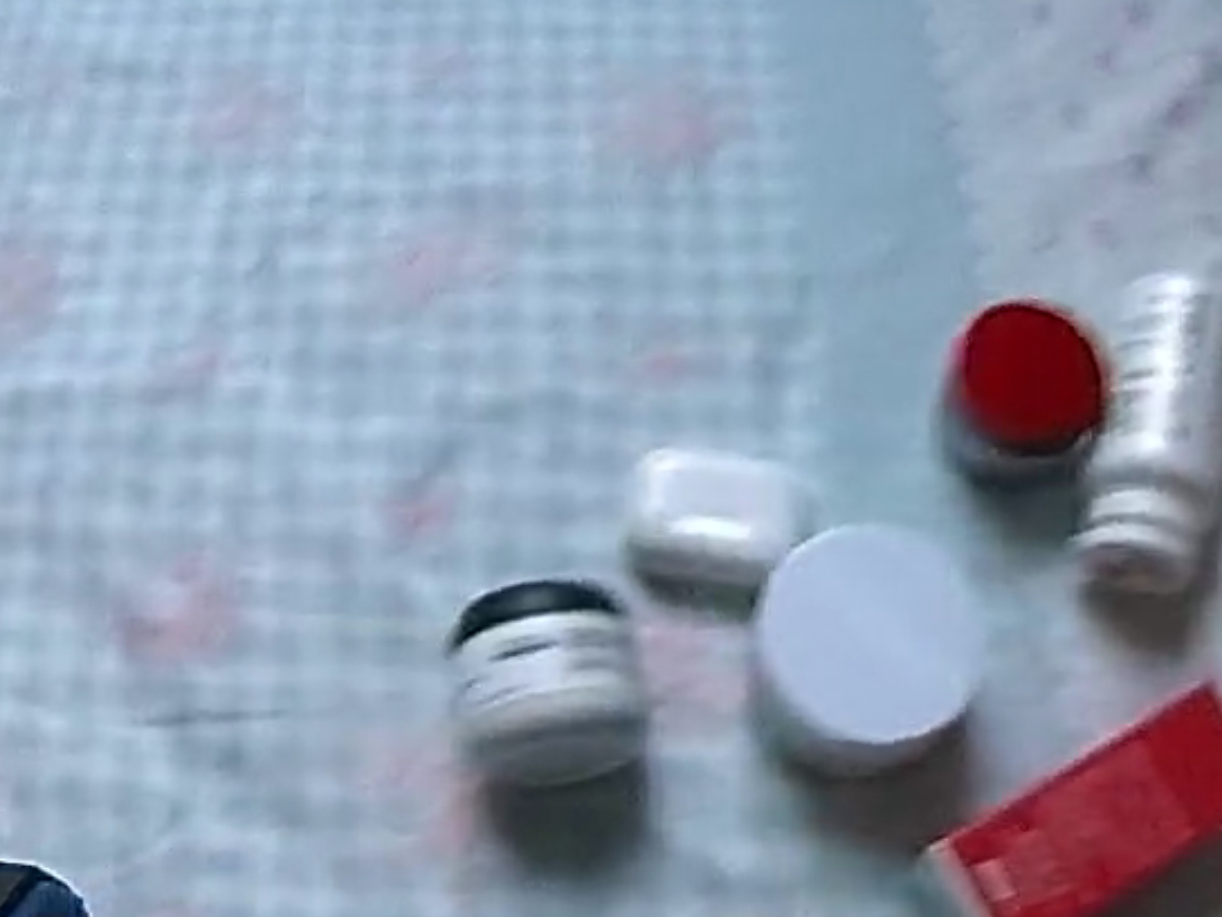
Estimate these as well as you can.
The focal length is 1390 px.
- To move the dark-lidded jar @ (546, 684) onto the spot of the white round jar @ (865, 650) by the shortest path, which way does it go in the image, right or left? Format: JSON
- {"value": "right"}
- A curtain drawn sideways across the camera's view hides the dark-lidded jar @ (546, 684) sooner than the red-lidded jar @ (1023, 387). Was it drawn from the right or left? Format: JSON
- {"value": "left"}
